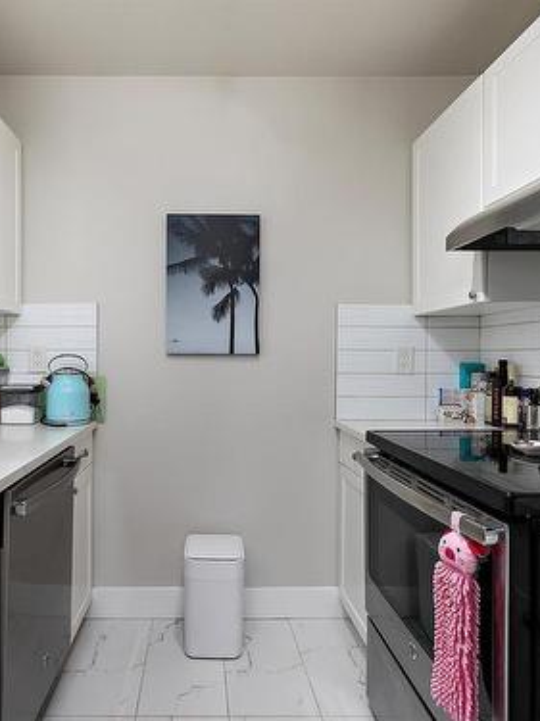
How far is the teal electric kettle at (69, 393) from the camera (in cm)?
213.5
